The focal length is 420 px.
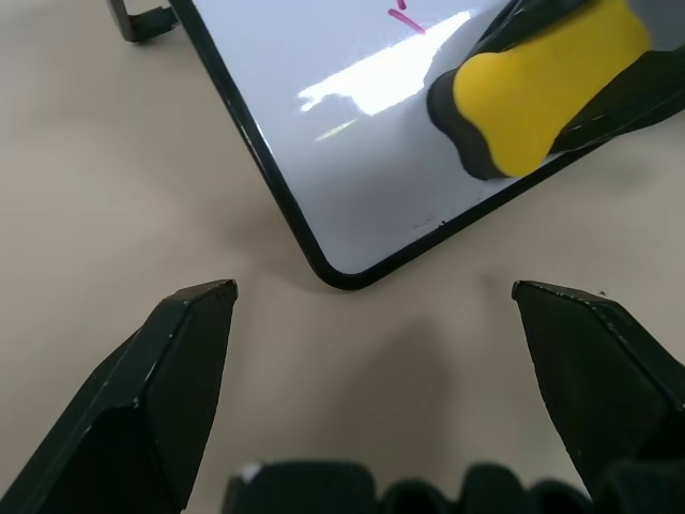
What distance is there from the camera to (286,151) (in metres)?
0.109

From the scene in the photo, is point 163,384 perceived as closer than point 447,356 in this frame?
Yes

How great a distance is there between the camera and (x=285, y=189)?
110mm

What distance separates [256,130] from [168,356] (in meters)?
0.064

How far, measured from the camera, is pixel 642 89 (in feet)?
0.351

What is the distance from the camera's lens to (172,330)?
6.9 centimetres

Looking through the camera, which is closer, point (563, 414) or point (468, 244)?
point (563, 414)

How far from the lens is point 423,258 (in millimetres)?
129

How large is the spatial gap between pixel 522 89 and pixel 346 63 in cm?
4.6

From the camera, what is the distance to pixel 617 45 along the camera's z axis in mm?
103

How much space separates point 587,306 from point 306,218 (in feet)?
0.221

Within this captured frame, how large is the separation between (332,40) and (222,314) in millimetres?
76

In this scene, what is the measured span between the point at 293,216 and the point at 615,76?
0.295 ft

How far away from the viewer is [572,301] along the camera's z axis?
0.265ft

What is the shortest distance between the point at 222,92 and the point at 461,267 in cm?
8.2

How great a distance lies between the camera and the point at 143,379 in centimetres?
6.1

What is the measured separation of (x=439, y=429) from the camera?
10.1 centimetres

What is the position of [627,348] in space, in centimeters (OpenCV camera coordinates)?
(4.6, 1.4, 6.7)

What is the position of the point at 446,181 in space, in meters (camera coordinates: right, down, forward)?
(0.030, -0.022, 0.122)

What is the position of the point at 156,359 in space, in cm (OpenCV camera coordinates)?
(-2.8, 1.5, 6.4)

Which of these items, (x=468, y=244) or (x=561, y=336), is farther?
(x=468, y=244)
